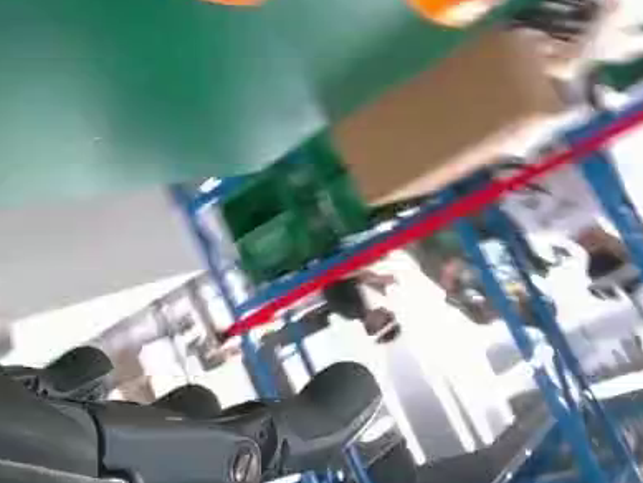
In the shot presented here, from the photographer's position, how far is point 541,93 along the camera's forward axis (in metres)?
0.836

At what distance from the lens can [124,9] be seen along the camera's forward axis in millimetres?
402

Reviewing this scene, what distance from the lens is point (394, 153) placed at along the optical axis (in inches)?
33.96

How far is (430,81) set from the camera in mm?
838
